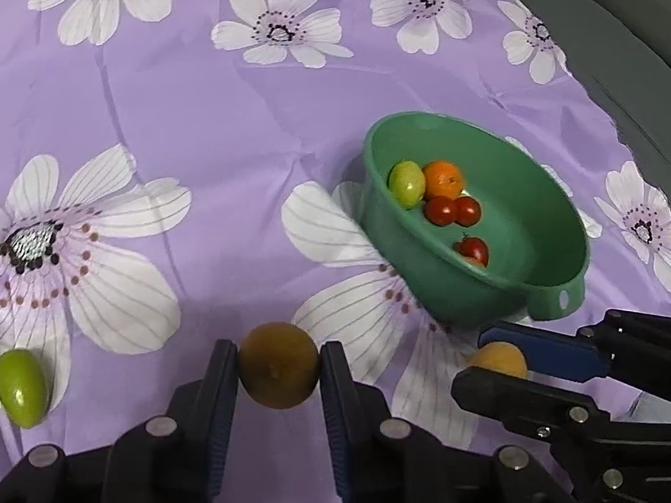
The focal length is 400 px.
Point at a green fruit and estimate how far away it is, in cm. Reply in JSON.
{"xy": [22, 391], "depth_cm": 17.3}
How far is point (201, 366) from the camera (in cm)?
23.1
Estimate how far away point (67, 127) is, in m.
0.349
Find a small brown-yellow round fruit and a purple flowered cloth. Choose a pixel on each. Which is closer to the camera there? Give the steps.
Small brown-yellow round fruit: at (276, 354), depth ≈ 11.0 cm
Purple flowered cloth: at (87, 139), depth ≈ 34.1 cm
Comparison: 11.0 < 34.1
Closer to the camera: small brown-yellow round fruit
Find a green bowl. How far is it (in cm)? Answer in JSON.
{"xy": [530, 226], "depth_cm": 33.0}
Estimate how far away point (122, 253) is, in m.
0.259
